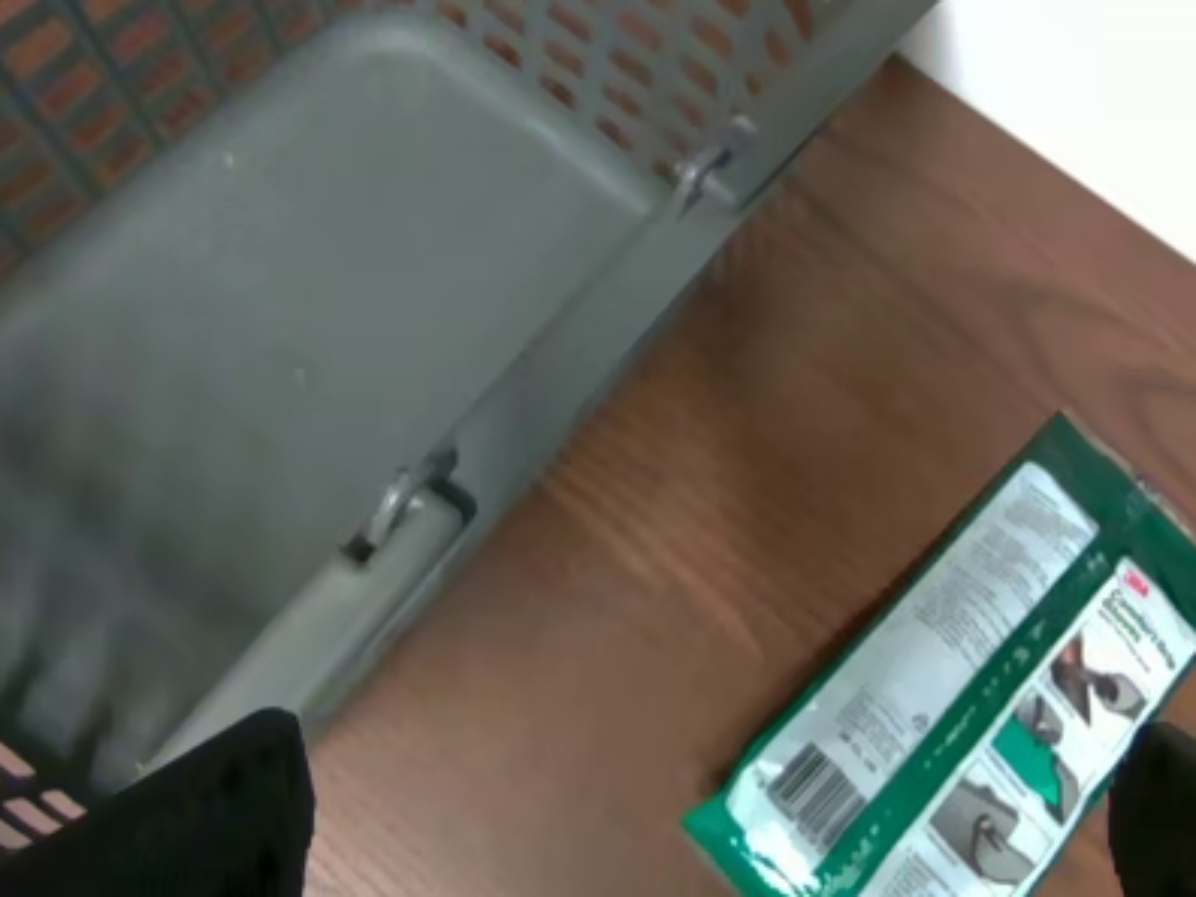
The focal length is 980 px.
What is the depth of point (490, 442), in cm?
20.1
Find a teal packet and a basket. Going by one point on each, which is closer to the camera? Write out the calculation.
Teal packet: pixel (892, 816), depth: about 42.6 cm
Basket: pixel (385, 125), depth: about 50.5 cm
Compare the depths: 42.6 < 50.5
Closer: teal packet
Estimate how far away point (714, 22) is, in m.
0.398
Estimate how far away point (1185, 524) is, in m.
0.535
